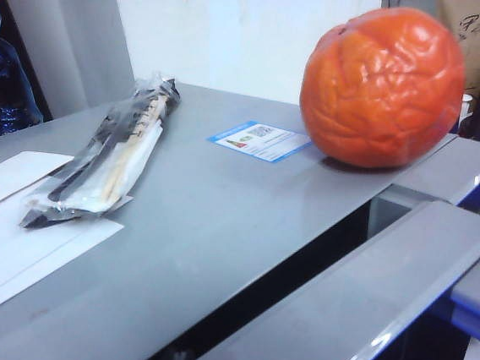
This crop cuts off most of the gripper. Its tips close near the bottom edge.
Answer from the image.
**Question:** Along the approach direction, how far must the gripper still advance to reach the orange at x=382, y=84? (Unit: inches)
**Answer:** 4.0 in or so.

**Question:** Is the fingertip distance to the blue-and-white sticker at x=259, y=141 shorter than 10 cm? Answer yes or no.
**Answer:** No

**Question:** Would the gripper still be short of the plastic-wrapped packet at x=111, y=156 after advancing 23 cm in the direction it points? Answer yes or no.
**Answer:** No

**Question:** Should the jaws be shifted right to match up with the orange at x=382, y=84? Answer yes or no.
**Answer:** Yes

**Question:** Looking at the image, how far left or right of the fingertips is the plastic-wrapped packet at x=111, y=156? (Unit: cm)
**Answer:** Close to 5.6 cm left.

